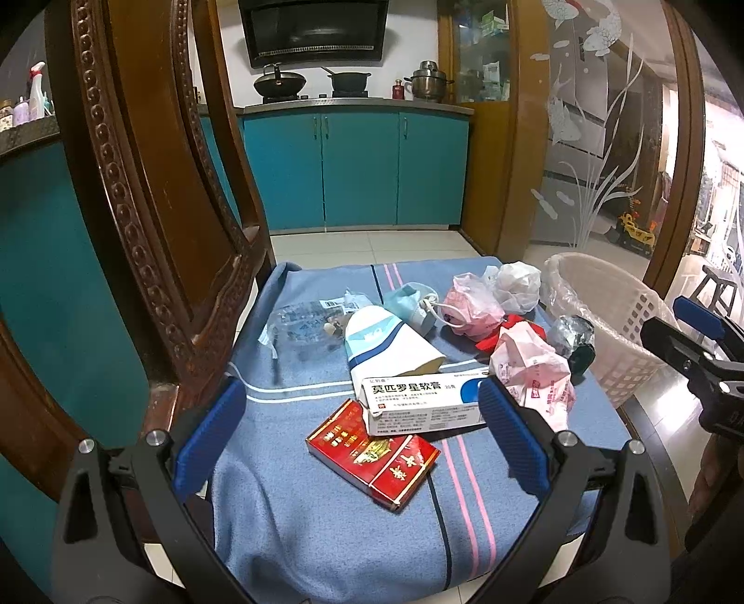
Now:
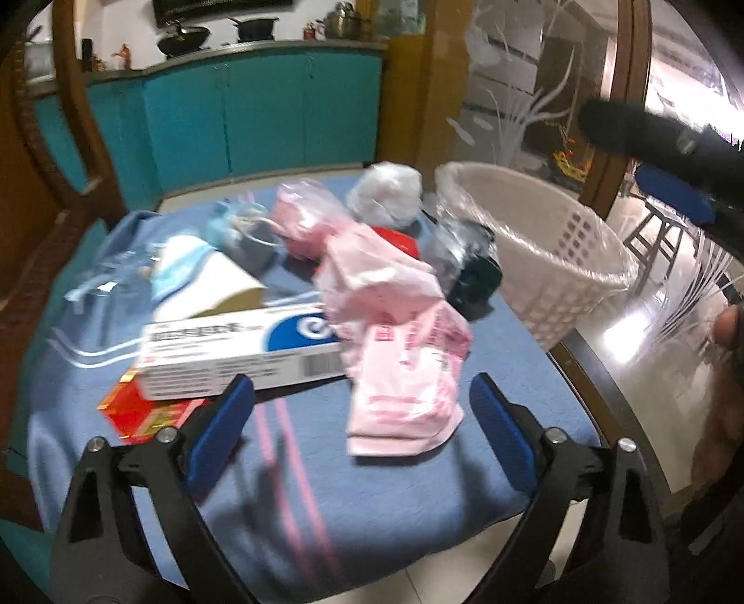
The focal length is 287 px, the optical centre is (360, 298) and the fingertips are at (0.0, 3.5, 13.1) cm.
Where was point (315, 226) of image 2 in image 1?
[480, 313]
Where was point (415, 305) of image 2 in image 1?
[555, 377]
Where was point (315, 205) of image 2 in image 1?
[479, 296]
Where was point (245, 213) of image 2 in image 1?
[428, 297]
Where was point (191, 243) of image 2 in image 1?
[379, 313]
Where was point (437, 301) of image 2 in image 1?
[567, 375]
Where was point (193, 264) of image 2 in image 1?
[388, 331]
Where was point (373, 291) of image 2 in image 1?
[535, 368]
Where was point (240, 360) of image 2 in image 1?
[448, 408]
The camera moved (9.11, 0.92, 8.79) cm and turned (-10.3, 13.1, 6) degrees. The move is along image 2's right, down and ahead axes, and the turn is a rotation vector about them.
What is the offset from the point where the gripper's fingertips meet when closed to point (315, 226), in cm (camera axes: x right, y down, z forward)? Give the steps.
In image 1: (480, 313)
Lens distortion: too large to triangulate
Estimated depth ≈ 21.3 cm
Right of the camera ≈ -3.5 cm
Down from the camera ≈ -5.6 cm
Offset = (right, down, depth) − fingertips = (-3.5, -5.6, 21.3) − (0.0, 3.5, 13.1) = (-3.5, -9.1, 8.2) cm
Would closing now pinch that exact spot? no
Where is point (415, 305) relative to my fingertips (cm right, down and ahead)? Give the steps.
In image 1: (555, 377)
Lens distortion: too large to triangulate
Estimated depth ≈ 14.9 cm
Right of the camera = (x − centre x) × depth / focal length = (415 − 360) × 14.9 / 287 = 2.9 cm
Down from the camera = (y − centre y) × depth / focal length = (305 − 298) × 14.9 / 287 = 0.4 cm
Offset = (right, down, depth) − fingertips = (2.9, 0.4, 14.9) − (0.0, 3.5, 13.1) = (2.9, -3.1, 1.8) cm
Would closing now pinch that exact spot? no
